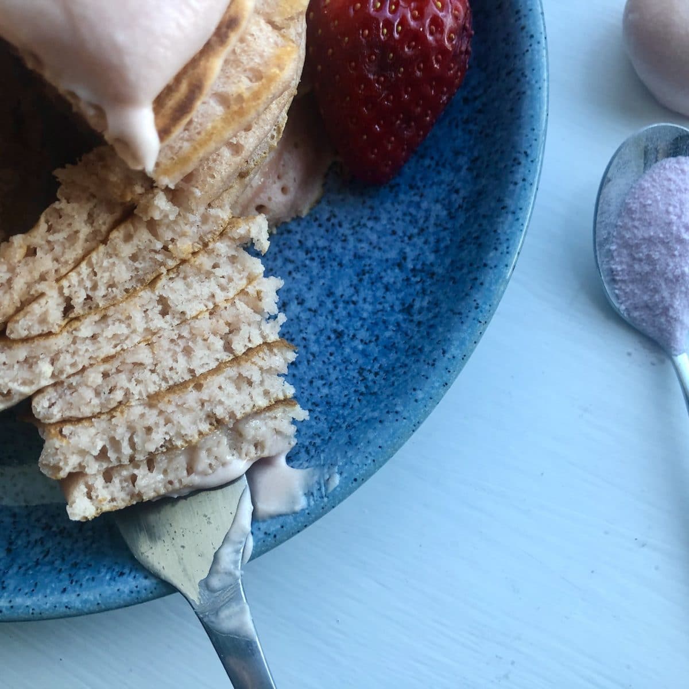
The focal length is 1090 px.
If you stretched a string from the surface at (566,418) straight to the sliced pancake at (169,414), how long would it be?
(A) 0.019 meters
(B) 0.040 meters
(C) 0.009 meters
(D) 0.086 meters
(D) 0.086 meters

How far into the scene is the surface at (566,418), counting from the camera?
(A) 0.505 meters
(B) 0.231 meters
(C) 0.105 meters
(B) 0.231 meters

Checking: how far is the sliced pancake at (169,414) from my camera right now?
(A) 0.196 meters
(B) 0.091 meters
(A) 0.196 meters

